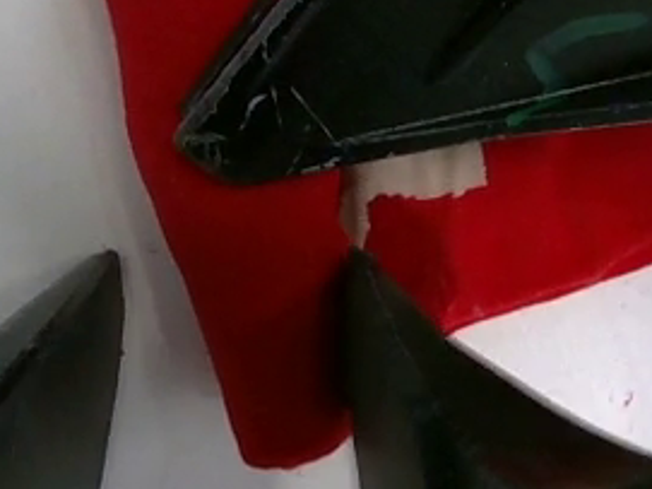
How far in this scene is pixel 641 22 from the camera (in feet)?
0.423

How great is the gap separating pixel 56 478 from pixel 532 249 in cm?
10.1

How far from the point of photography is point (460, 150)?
0.531 feet

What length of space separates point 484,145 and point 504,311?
0.104 ft

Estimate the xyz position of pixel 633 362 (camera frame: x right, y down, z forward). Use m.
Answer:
(0.066, 0.025, 0.211)

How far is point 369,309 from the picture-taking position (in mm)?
128

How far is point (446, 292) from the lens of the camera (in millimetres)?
165

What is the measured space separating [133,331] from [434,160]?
58 millimetres

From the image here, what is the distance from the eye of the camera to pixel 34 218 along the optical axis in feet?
0.475

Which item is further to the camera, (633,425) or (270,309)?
(633,425)

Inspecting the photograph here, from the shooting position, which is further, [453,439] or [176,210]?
[176,210]

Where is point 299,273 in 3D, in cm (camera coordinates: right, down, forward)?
(-0.4, 0.4, 14.7)

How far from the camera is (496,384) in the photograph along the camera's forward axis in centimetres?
9.6

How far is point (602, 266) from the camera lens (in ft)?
0.604

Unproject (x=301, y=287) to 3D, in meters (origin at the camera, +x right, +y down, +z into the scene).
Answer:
(-0.004, 0.007, 0.148)

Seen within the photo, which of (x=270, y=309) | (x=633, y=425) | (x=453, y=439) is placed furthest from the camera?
(x=633, y=425)

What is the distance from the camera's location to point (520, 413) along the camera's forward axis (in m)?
0.088

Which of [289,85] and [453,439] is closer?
[453,439]

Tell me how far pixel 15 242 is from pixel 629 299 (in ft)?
0.425

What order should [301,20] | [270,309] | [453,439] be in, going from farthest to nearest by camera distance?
[270,309] → [301,20] → [453,439]

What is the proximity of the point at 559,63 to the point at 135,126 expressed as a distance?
0.205ft

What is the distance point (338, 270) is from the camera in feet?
0.490
